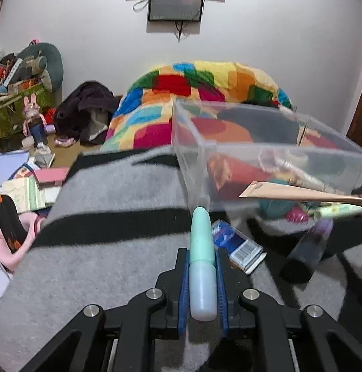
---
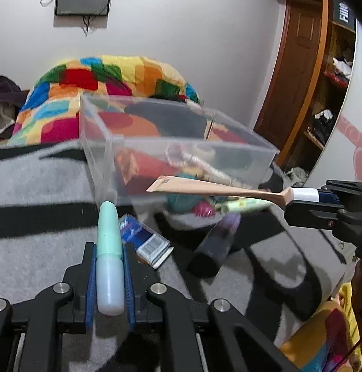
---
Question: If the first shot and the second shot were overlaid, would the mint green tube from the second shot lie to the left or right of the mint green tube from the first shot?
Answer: left

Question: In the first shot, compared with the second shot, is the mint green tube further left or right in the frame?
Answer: right

